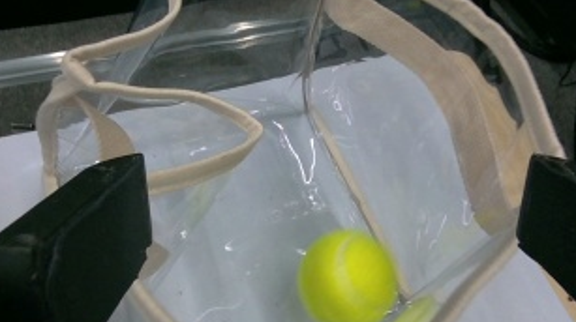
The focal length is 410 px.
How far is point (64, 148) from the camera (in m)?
0.35
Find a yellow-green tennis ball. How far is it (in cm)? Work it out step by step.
Position in the image: (346, 274)
Edge pixels: (299, 281), (394, 281)
Apparent size = 394 − 299 = 95 px
Actual size ≈ 7.6 cm
Distance from the camera = focal length × actual size ÷ apparent size = 410 × 7.6 ÷ 95 = 32.8 cm
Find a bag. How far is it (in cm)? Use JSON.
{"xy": [318, 94], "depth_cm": 41.8}
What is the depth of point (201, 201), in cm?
34.9
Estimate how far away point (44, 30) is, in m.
1.24
